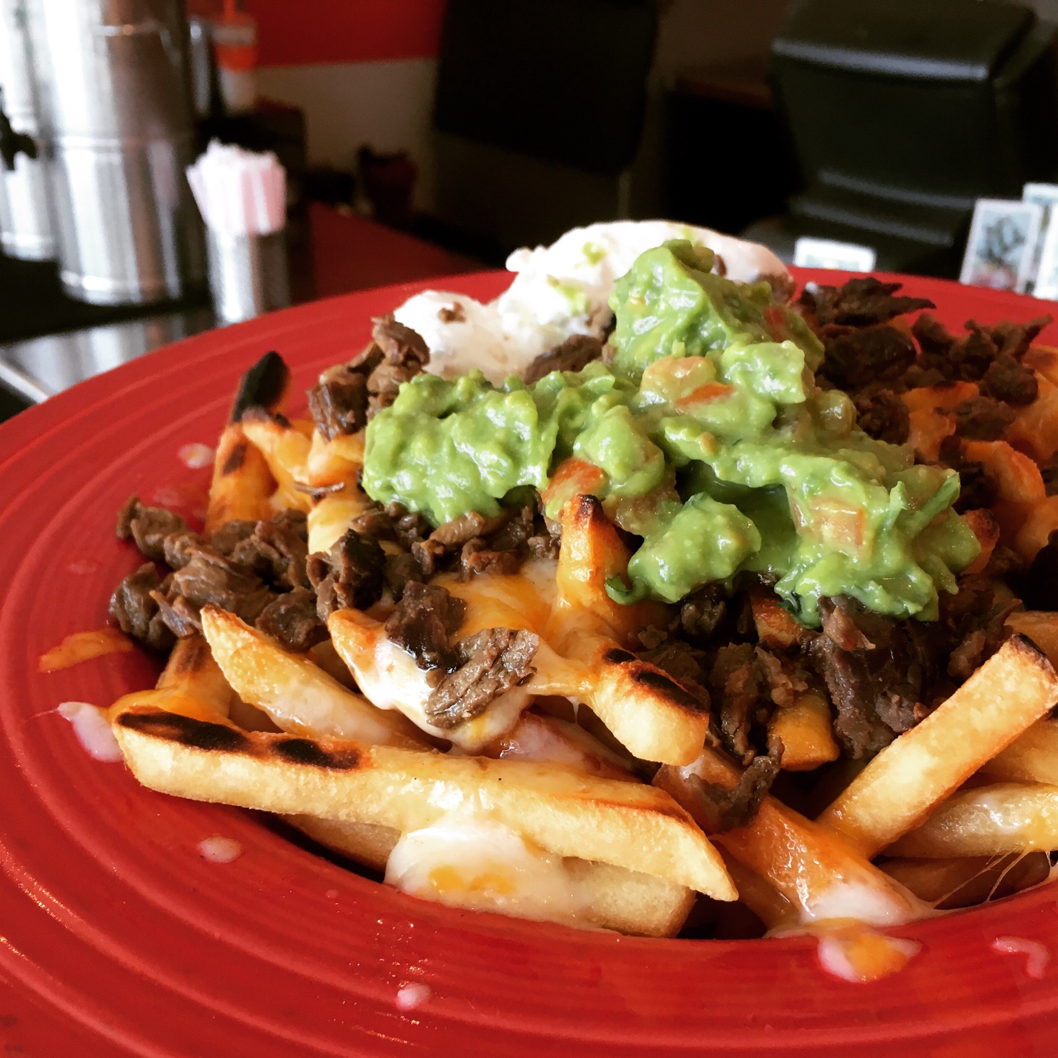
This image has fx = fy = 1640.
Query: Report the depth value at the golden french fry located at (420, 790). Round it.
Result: It's roughly 0.24 meters from the lens.
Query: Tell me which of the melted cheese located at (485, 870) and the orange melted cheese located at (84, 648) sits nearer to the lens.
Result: The melted cheese is closer.
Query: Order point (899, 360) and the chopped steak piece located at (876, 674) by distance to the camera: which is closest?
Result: The chopped steak piece located at (876, 674) is in front.
